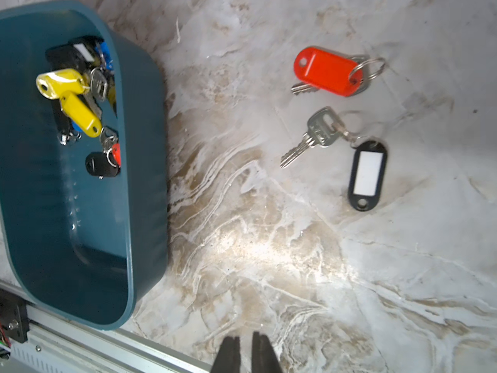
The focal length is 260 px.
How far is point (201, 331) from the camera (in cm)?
27.8
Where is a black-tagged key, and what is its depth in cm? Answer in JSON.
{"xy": [371, 153], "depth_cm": 18.4}
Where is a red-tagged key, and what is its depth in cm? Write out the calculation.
Position in the image: (322, 68)
Edge pixels: (295, 60), (361, 82)
Size in pixels = sqrt((361 - 295)**2 + (82 - 60)**2) = 70 px
Real size ~ 4.9 cm
Depth = focal length * real size / size in pixels = 260 * 4.9 / 70 = 18.2 cm
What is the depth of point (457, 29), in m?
0.158
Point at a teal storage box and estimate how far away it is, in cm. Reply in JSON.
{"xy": [83, 225], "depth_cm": 30.7}
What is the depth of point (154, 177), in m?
0.223
